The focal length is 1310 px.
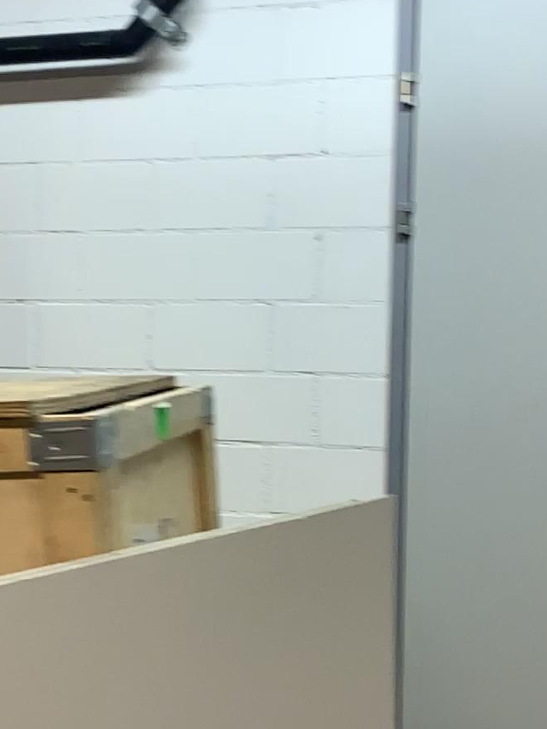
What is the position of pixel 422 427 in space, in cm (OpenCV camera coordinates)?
(29, 13, 262)

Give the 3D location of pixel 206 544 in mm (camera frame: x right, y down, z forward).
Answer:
(-63, 170, 1227)

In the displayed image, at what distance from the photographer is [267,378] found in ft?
8.92

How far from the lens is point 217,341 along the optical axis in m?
2.74

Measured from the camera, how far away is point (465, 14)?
259 cm

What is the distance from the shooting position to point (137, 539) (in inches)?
50.8

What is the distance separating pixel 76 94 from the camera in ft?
9.18

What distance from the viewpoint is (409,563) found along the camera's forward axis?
8.63 ft

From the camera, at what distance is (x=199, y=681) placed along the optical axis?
4.03 ft

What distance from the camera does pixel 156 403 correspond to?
4.56 ft

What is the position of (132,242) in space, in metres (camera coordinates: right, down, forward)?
(-0.30, -0.26, 2.78)

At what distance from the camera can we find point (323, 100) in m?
2.68
